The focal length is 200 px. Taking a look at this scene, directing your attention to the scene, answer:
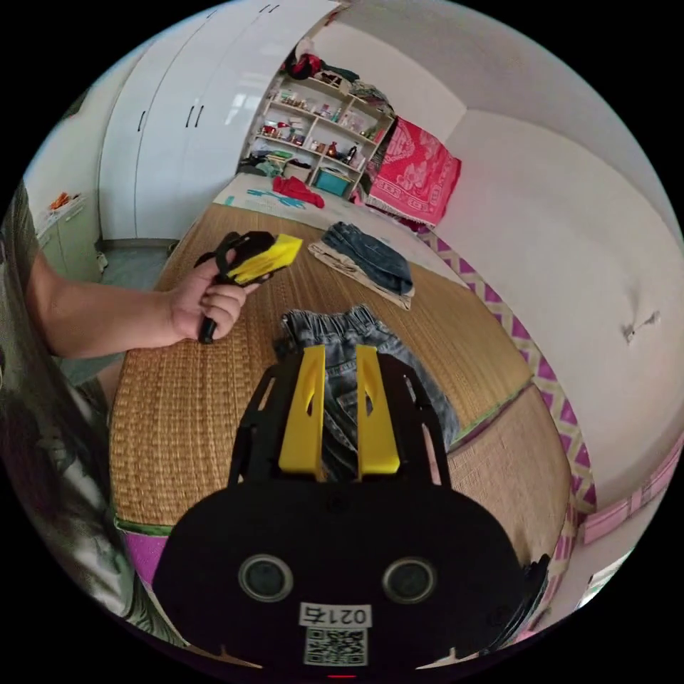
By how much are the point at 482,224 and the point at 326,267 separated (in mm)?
1804

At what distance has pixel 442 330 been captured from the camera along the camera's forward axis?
70.1 cm

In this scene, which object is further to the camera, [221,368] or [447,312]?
[447,312]

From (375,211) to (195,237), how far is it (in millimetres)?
1798

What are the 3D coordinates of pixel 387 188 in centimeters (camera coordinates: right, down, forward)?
(39.1, -149.1, 151.4)

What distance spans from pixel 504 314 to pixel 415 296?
113.8 cm

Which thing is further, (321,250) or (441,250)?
(441,250)

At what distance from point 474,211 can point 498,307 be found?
999 mm

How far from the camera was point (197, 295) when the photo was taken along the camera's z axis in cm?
21.9

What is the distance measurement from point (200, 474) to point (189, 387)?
4.76 inches

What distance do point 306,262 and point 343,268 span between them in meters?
0.121

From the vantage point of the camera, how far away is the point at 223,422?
0.234m

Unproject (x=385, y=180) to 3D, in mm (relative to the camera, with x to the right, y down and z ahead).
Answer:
(366, -1546, 1462)

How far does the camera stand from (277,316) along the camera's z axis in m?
0.389

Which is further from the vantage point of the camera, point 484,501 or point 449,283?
point 449,283

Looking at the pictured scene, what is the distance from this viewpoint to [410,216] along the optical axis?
1.731m

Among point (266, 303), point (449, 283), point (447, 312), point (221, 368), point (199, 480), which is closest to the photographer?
point (199, 480)

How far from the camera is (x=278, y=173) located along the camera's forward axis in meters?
1.299

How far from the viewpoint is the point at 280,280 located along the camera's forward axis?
463 mm

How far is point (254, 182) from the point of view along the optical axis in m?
0.980

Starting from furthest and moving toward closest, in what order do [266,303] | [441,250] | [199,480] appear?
[441,250] > [266,303] > [199,480]

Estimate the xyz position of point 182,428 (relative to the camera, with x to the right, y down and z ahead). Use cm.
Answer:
(-21.2, 10.5, 20.0)

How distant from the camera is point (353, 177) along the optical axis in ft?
5.258
